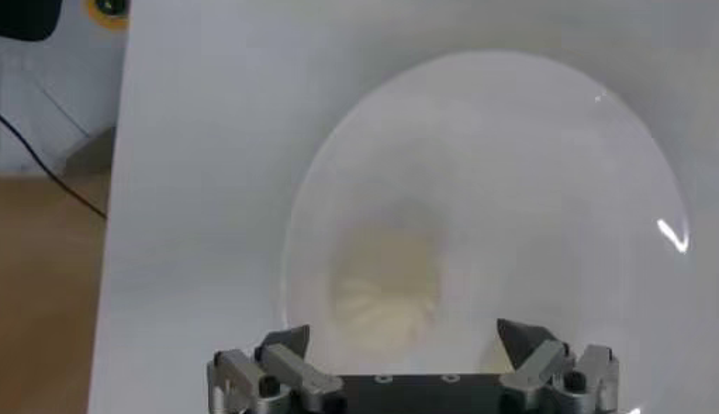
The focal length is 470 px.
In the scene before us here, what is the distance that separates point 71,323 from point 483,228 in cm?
104.7

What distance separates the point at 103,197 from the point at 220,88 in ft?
2.720

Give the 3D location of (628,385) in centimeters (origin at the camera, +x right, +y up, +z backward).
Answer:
(21.2, -14.0, -34.7)

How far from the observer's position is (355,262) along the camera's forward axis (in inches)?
12.35

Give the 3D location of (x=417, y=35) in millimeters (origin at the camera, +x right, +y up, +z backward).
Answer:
(42, 122, -335)

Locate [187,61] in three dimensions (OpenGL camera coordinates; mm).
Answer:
(-111, 95, -312)

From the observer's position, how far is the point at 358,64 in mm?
328

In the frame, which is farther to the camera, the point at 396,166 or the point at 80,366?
the point at 80,366

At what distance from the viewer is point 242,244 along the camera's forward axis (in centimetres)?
31.3

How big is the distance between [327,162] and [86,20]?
678 mm

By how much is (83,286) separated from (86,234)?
0.116 meters

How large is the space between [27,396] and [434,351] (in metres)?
1.097

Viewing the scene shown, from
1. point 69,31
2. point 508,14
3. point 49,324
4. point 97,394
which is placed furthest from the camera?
point 49,324

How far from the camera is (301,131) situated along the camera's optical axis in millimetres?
321

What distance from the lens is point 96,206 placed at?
1025mm

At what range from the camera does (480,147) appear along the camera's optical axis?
0.333 metres

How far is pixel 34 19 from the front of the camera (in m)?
0.752

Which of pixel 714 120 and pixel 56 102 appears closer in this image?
pixel 714 120

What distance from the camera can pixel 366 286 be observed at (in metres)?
0.314

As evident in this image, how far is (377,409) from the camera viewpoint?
0.474ft

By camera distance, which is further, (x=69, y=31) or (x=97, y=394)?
(x=69, y=31)

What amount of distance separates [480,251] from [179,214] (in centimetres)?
20.9

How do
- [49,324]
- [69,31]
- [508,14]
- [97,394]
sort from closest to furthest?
[97,394] → [508,14] → [69,31] → [49,324]
